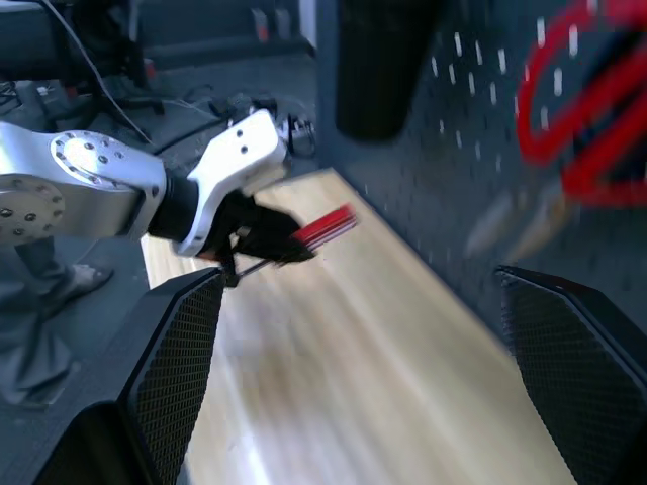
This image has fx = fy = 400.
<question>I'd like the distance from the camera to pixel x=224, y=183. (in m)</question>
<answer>0.261 m.</answer>
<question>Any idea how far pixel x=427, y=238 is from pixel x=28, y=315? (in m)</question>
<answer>1.011 m.</answer>
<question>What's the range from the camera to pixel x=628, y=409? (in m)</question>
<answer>0.062 m.</answer>
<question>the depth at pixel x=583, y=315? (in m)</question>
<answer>0.071 m.</answer>
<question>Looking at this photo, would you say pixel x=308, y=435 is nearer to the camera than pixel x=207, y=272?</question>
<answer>Nope.</answer>
